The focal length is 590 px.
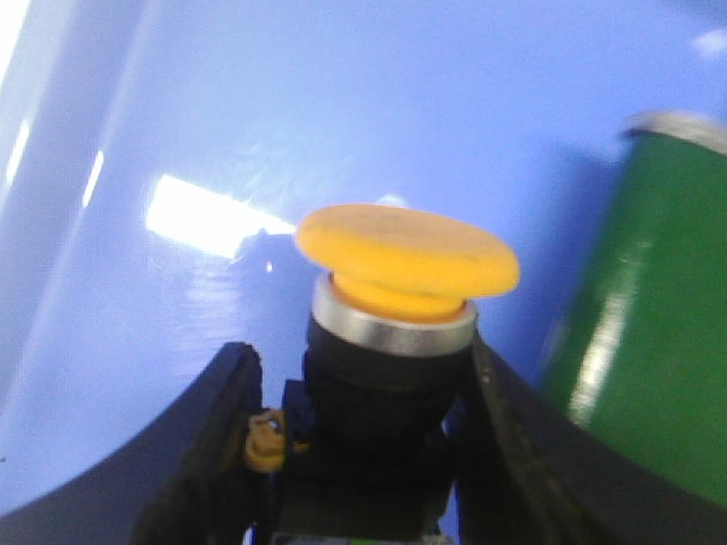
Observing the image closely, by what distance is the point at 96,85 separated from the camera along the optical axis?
7.39 inches

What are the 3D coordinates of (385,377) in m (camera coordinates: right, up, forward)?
(0.004, -0.017, 0.098)

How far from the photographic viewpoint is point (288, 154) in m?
0.213

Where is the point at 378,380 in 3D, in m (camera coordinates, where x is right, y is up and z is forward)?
(0.002, -0.018, 0.098)

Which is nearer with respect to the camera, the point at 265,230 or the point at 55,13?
the point at 55,13

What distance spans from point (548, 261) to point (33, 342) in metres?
0.183

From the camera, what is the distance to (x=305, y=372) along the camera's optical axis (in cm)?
10.5

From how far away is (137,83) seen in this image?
197 millimetres

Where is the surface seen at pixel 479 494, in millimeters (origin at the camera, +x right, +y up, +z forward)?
(12, -24, 65)

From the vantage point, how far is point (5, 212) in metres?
0.178

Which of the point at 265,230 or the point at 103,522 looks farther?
the point at 265,230

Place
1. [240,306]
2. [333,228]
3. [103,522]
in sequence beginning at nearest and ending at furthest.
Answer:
[103,522] < [333,228] < [240,306]

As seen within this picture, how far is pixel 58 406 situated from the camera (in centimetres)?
20.6

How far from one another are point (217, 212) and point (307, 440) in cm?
14.6

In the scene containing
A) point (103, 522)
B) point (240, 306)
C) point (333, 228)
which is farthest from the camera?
point (240, 306)

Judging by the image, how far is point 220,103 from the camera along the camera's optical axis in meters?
0.210

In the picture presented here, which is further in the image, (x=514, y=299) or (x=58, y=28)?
(x=514, y=299)

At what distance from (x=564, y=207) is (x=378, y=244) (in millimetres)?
141

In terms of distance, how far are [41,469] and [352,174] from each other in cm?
14.8

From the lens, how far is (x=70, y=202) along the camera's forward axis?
0.645ft

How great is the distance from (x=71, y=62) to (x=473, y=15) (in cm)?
13.7

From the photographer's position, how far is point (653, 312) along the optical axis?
161mm

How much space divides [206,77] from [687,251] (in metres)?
0.162
